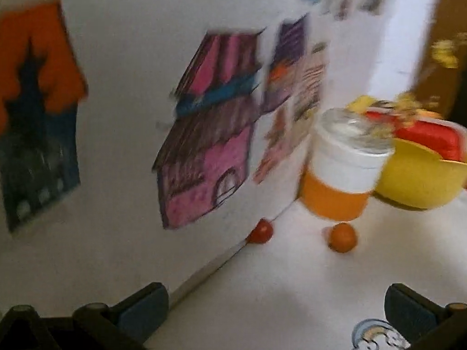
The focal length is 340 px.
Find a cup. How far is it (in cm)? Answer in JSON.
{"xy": [342, 170], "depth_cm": 33.7}
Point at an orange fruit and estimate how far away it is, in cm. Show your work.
Position in the image: (342, 238)
Opposite edges: (342, 222), (342, 253)
Apparent size = 253 - 222 = 31 px
Actual size ≈ 3.0 cm
Distance = focal length · actual size / apparent size = 340 · 3.0 / 31 = 32.9 cm
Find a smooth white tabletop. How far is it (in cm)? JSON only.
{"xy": [411, 262], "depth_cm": 34.2}
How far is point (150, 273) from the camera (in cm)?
17.9
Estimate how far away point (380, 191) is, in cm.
42.8
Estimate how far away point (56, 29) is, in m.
0.083
